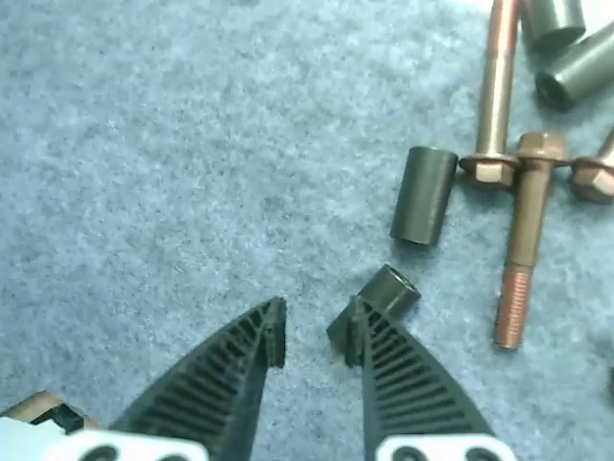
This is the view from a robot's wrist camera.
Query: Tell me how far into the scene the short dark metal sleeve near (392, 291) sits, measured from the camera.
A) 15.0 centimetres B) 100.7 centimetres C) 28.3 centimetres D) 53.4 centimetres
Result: A)
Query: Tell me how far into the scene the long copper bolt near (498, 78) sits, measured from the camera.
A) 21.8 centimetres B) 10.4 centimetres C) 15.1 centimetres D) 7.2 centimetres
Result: C)
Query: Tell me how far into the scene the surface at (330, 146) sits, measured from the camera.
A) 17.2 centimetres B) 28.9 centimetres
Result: A)
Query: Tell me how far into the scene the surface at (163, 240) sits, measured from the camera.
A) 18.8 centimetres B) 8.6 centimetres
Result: A)
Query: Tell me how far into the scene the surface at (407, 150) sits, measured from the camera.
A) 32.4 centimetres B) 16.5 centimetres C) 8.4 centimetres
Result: B)
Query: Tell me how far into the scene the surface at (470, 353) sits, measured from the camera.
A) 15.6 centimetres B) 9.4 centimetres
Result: A)
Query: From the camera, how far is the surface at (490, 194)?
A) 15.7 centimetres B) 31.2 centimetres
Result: A)
